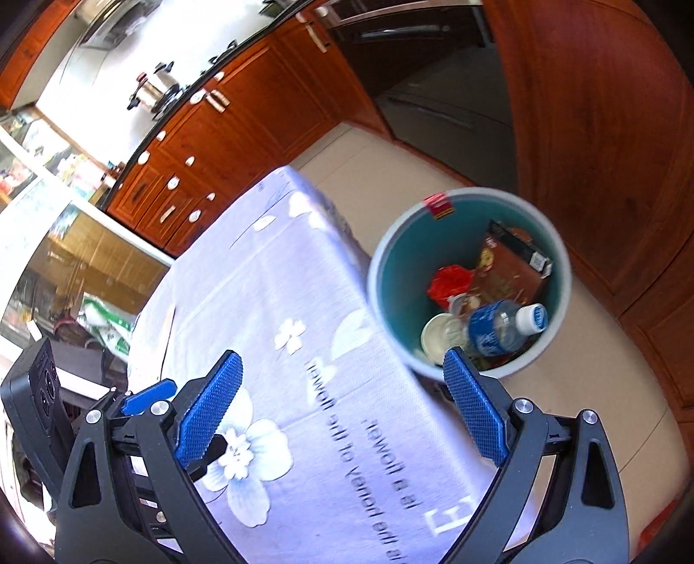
**Quick one: depth of the round teal bin @ [427, 249]?**
36.9 centimeters

**Locate a red wrapper and estimate the distance from the camera (cm).**
[449, 282], 41.3 centimeters

**Relative to the camera, is the point at [226, 80] farther off than the point at [291, 447]?**
yes

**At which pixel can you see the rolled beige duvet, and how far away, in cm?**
not in the image

**Give a pixel on a brown snack box, and its distance along the optical axis in cm.**
[510, 269], 28.0 centimeters

